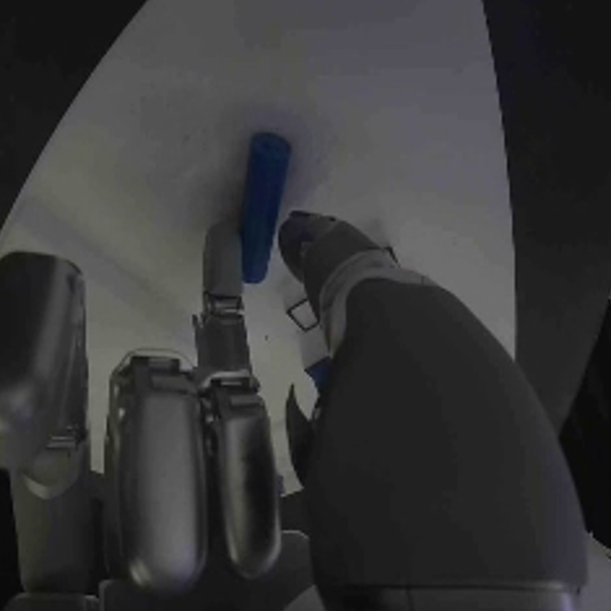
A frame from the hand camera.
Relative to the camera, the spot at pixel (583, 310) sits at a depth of 27.2 centimetres.
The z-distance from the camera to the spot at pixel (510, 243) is 19.1 centimetres.
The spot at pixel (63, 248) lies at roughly 13.1 centimetres from the camera.
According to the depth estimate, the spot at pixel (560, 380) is 37.5 centimetres from the camera.
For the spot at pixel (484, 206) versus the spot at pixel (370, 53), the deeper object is the spot at pixel (484, 206).
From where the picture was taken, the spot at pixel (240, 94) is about 11.3 centimetres away.
